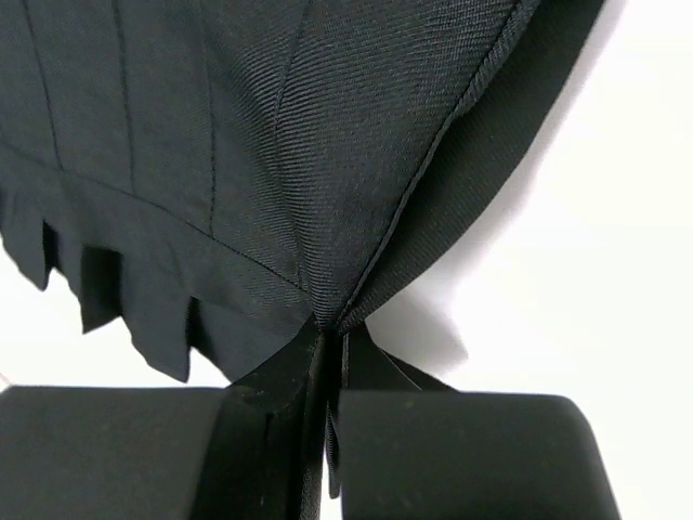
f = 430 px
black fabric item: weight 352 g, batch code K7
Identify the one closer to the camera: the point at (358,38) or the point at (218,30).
point at (358,38)
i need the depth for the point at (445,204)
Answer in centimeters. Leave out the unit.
11.3
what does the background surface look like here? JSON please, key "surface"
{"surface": "plain, bright white"}
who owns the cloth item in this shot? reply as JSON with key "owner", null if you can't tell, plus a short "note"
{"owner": null, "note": "can't tell who owns it from a photo"}
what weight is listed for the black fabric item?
352 g
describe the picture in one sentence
A wrist camera view of two dark gripper fingers pinching a piece of black, ribbed-looking fabric with stitched seams and a row of flaps along one edge, over a bright white surface.
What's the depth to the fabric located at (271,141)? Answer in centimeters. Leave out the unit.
12.6
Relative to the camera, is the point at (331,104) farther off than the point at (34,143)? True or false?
False.
